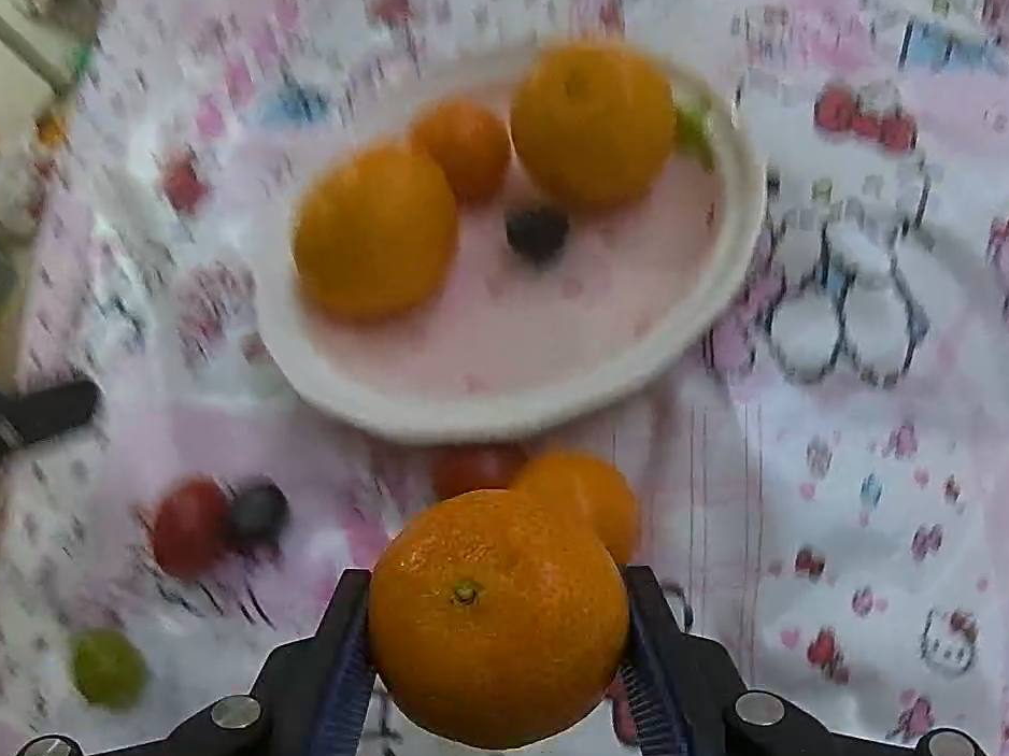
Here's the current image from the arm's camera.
Q1. If the arm drove the camera straight at either of the red cherry tomato at [192, 540] or the orange at [497, 603] at the same speed, which would leave less time to stop before impact?
A1. the orange

Q2. Is a left pan the correct fix for the red cherry tomato at [192, 540] being off-centre?
A2. yes

Q3. If the red cherry tomato at [192, 540] and the orange at [497, 603] got mixed up and traded places, where would the red cherry tomato at [192, 540] sit relative to the orange at [497, 603] afterward, right or left?
A3. right

